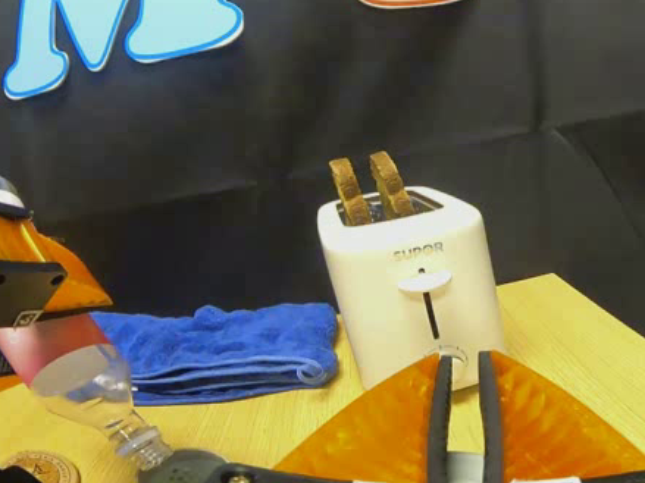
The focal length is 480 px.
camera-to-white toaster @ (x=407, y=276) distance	32.4 centimetres
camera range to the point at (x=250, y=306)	57.9 centimetres
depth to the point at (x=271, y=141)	52.6 centimetres
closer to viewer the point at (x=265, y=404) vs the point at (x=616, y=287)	The point at (x=265, y=404)
